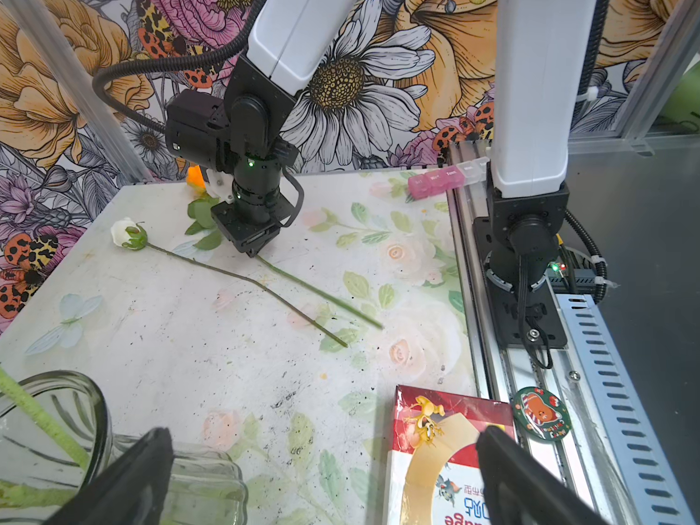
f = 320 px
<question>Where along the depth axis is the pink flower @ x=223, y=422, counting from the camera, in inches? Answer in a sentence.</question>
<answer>The estimated depth of the pink flower @ x=223, y=422 from the camera is 14.3 inches.</answer>
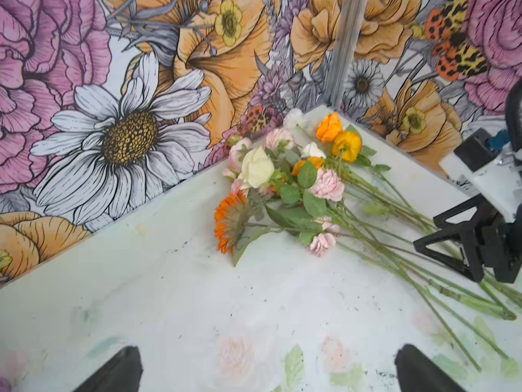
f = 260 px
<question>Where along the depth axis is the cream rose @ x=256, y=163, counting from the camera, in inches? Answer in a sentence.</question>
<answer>The estimated depth of the cream rose @ x=256, y=163 from the camera is 18.1 inches.</answer>
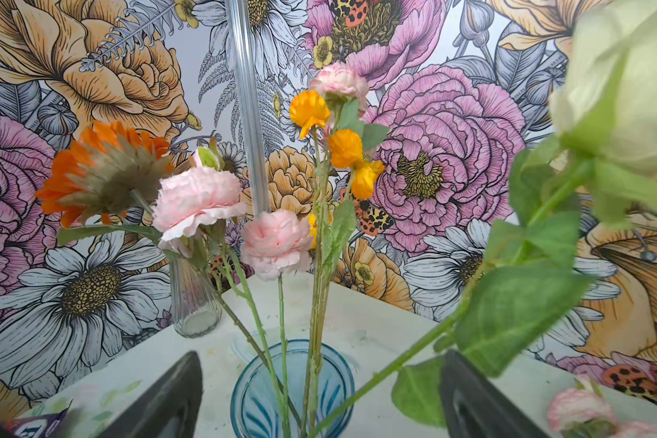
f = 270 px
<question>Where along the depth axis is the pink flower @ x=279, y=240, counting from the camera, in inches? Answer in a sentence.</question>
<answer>The estimated depth of the pink flower @ x=279, y=240 from the camera is 9.9 inches.</answer>
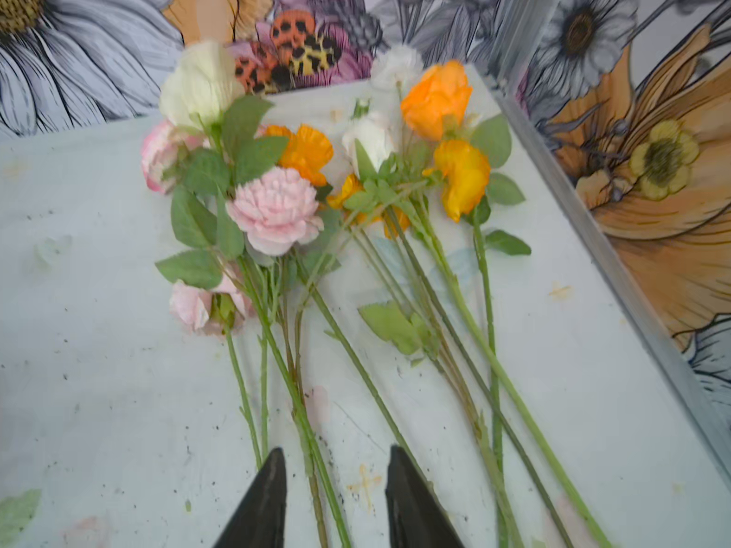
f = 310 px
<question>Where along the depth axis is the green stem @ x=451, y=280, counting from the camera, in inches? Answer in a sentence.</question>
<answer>The estimated depth of the green stem @ x=451, y=280 from the camera is 10.9 inches.</answer>
